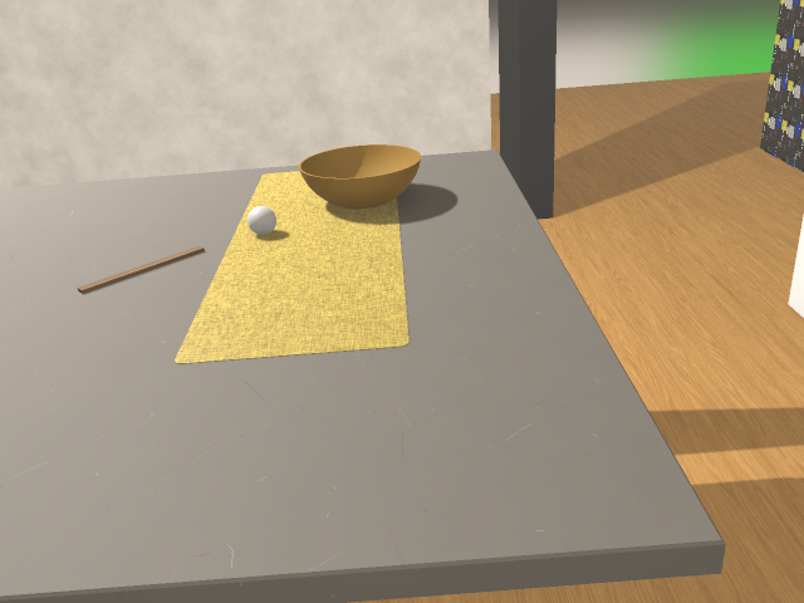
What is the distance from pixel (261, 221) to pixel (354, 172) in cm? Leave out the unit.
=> 23.9
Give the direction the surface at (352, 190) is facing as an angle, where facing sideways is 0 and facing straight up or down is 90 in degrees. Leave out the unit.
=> 26
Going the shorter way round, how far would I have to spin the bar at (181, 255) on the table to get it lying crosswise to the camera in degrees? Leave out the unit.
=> 44
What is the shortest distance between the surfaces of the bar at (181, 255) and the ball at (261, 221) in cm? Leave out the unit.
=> 6.9
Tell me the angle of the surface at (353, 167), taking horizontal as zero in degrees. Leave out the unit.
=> 55
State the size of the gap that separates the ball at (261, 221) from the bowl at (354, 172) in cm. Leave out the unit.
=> 7.7
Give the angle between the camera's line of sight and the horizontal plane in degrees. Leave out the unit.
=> 26
